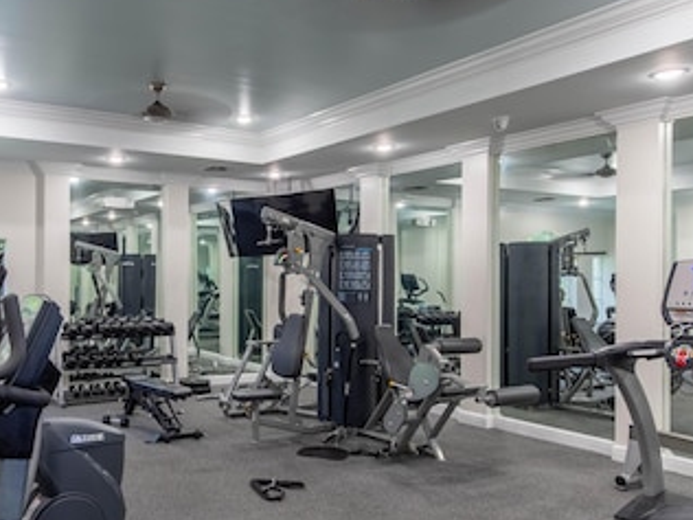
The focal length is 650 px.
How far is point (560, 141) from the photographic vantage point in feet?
20.7

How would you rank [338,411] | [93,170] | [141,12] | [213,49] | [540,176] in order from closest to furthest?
[141,12], [213,49], [338,411], [93,170], [540,176]

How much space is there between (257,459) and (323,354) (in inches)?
46.8

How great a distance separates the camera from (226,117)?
670 centimetres

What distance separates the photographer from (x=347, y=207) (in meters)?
8.35

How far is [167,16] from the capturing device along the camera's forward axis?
408cm

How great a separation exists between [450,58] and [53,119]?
3.65m

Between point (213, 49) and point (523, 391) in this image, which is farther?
point (213, 49)

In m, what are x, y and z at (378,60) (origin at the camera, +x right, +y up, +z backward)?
(0.19, 1.51, -5.19)

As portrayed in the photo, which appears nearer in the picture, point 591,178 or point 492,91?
point 492,91

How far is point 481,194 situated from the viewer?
673 cm

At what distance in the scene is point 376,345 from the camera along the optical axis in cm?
557

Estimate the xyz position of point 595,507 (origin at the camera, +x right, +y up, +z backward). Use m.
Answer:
(1.47, -1.54, -4.33)

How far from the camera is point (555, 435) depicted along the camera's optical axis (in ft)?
20.1

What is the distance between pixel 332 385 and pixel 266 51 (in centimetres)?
278

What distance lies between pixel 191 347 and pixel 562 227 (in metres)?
6.43

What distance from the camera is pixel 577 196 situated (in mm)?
10361

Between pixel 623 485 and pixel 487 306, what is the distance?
2282 millimetres

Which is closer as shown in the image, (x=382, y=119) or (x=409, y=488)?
(x=409, y=488)

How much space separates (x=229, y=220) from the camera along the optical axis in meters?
6.40

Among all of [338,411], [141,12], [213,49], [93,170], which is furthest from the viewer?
[93,170]

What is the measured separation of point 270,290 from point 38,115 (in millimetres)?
3927

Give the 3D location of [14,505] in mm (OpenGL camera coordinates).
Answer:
(-958, -713, -1691)
